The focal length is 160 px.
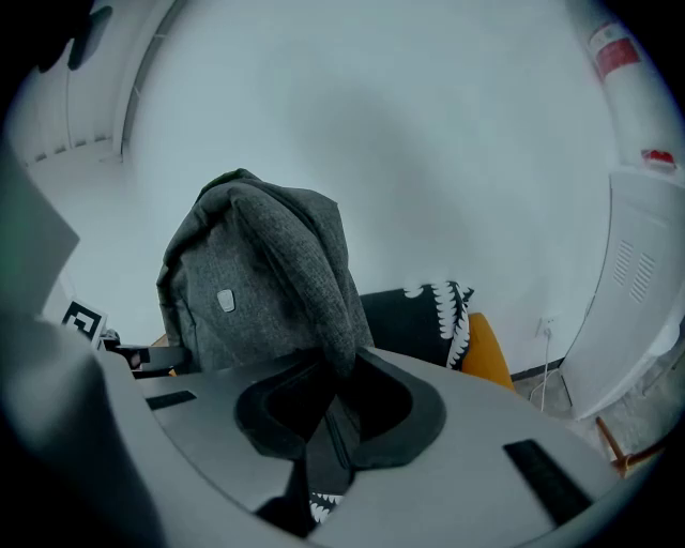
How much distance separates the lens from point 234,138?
1.201 feet

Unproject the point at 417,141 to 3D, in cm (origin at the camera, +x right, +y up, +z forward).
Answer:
(15.1, 26.1, 25.5)

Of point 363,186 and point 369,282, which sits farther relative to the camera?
point 369,282

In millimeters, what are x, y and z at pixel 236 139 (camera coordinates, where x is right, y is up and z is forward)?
(-336, 416, 368)

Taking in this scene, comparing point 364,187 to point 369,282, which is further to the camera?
point 369,282

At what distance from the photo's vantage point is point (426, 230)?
1.103ft

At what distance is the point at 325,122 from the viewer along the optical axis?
0.946ft

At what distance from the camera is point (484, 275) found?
328mm

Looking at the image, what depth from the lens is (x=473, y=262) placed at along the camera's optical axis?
1.069ft

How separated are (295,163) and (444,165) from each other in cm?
34.4

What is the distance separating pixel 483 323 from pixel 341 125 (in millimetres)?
586

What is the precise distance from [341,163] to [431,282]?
362 millimetres

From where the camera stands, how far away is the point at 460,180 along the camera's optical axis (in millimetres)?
261

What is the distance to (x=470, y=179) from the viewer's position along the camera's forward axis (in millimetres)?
252

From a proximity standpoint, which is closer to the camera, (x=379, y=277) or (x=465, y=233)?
(x=465, y=233)

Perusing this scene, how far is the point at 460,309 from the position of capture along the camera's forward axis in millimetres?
323

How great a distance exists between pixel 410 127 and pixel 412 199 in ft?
0.495

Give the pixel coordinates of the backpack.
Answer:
[258,283]
